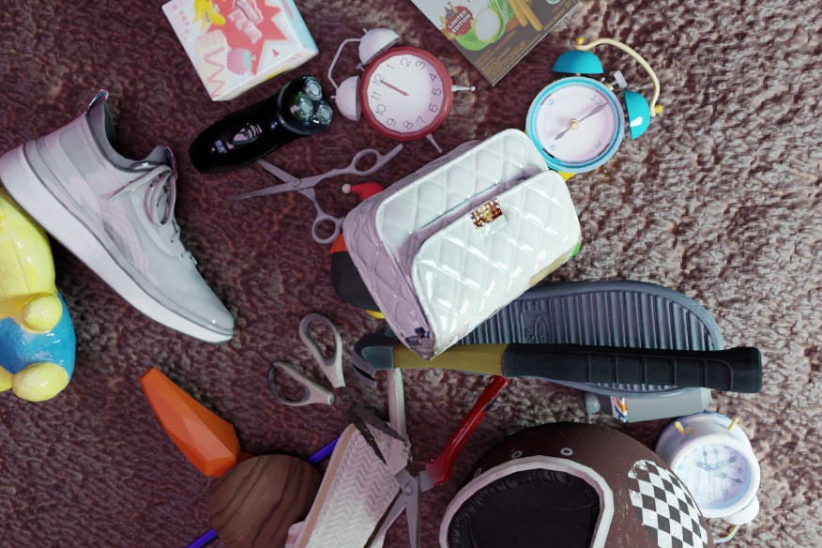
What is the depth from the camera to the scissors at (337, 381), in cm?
80.9
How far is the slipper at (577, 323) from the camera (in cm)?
77.9
